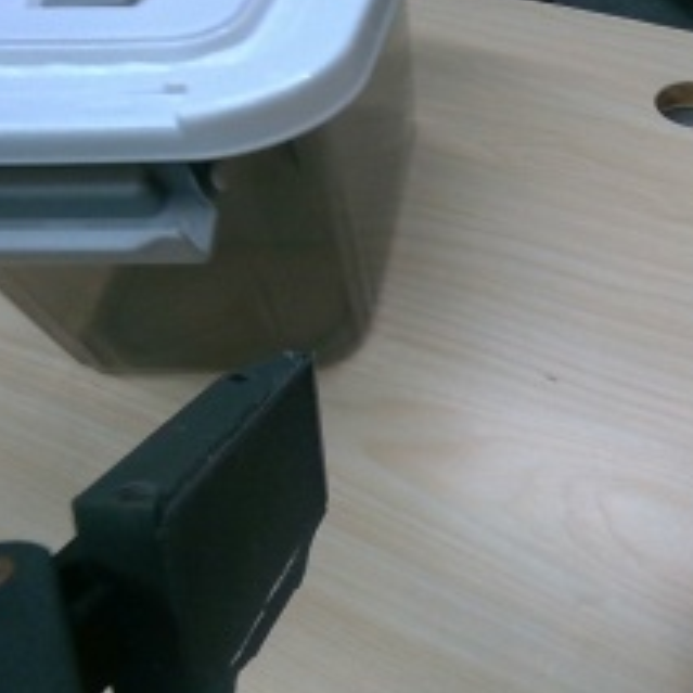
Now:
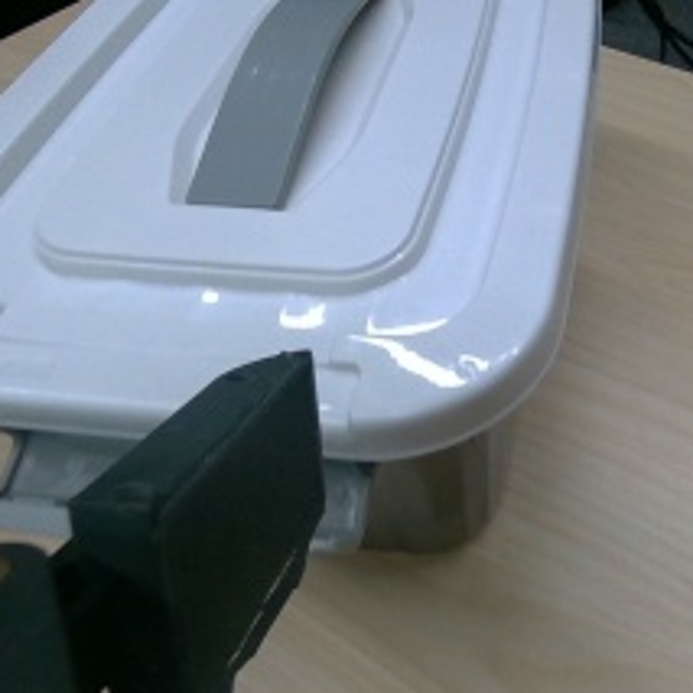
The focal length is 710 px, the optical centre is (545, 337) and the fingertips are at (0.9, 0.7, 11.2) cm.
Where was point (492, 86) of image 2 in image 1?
out of view
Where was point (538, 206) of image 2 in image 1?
out of view
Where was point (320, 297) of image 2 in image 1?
[158, 63]
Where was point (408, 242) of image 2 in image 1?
[235, 19]
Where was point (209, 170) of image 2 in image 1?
out of view
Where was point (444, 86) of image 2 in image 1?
out of view
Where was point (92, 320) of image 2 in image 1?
out of view
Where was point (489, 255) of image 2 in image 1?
[304, 24]
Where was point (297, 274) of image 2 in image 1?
[137, 43]
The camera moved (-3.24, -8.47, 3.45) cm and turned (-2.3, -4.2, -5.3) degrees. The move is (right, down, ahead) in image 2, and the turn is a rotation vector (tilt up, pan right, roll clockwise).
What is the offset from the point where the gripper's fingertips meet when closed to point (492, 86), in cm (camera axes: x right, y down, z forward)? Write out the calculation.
Match in image 1: out of view, so can't triangulate
Estimated depth ≈ 21.4 cm
Right of the camera = (x − centre x) × depth ÷ focal length = (492 − 545) × 21.4 ÷ 710 = -1.6 cm
Down from the camera = (y − centre y) × depth ÷ focal length = (86 − 337) × 21.4 ÷ 710 = -7.6 cm
From the fingertips = (right, down, depth) − fingertips = (-1.6, -7.6, 21.4) − (0.9, 0.7, 11.2) = (-2.5, -8.3, 10.2) cm
If I closed now, would that point be between the fingertips? no
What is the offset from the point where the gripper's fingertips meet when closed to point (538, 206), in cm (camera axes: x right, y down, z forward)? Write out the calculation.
Match in image 1: out of view, so can't triangulate
Estimated depth ≈ 17.6 cm
Right of the camera = (x − centre x) × depth ÷ focal length = (538 − 545) × 17.6 ÷ 710 = -0.2 cm
Down from the camera = (y − centre y) × depth ÷ focal length = (206 − 337) × 17.6 ÷ 710 = -3.2 cm
From the fingertips = (right, down, depth) − fingertips = (-0.2, -3.2, 17.6) − (0.9, 0.7, 11.2) = (-1.1, -3.9, 6.4) cm
If I closed now, would that point be between the fingertips? no
